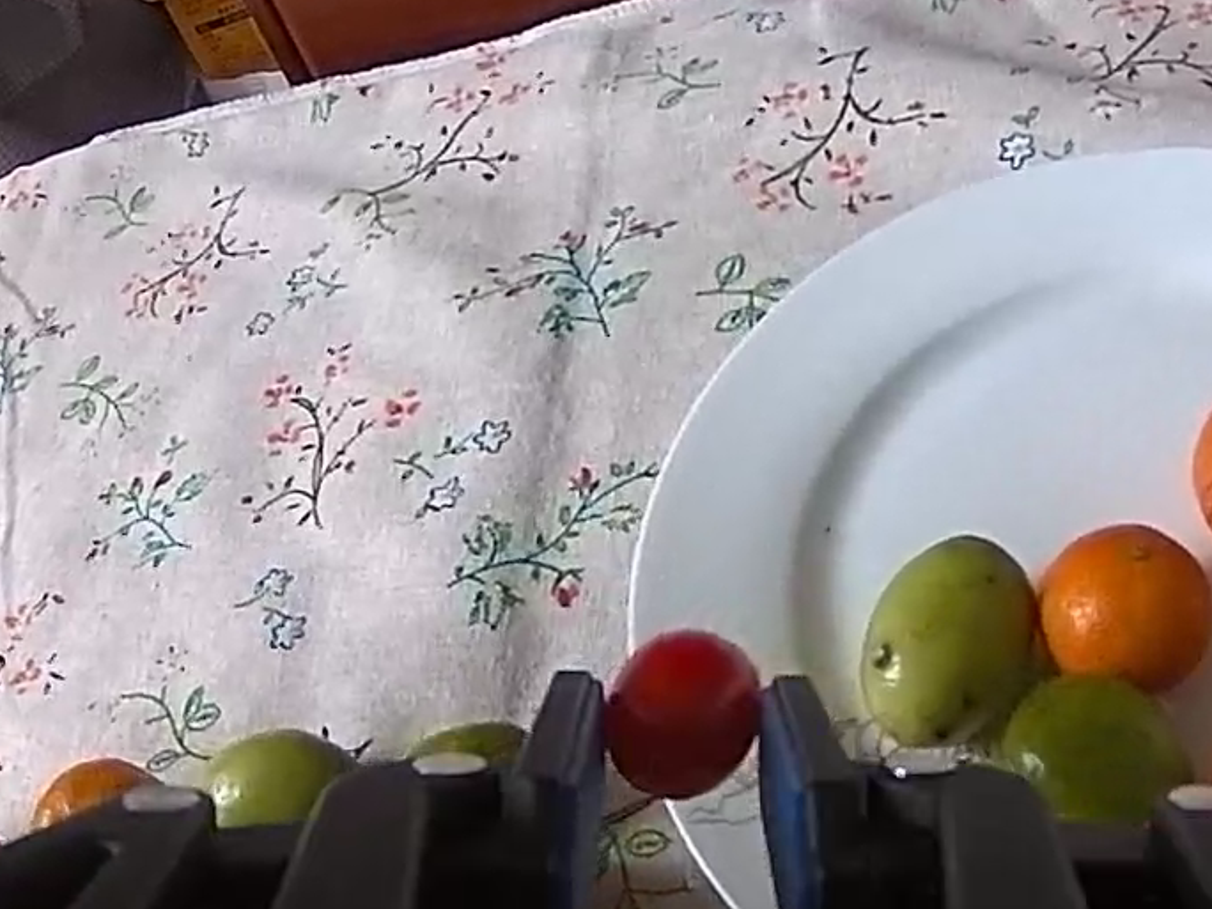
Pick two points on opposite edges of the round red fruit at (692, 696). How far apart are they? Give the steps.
True size ≈ 1.9 cm
Endpoints: (645, 792), (722, 638)
Size in pixels = √((722 − 645)² + (792 − 638)²) = 172 px
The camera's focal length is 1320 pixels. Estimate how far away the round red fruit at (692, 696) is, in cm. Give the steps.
Distance from the camera = focal length × true size ÷ size in pixels = 1320 × 1.9 ÷ 172 = 14.6 cm
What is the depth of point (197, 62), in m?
0.632
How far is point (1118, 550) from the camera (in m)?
0.207
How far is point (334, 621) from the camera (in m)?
0.282
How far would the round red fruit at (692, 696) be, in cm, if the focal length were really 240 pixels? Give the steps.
Distance from the camera = focal length × true size ÷ size in pixels = 240 × 1.9 ÷ 172 = 2.7 cm
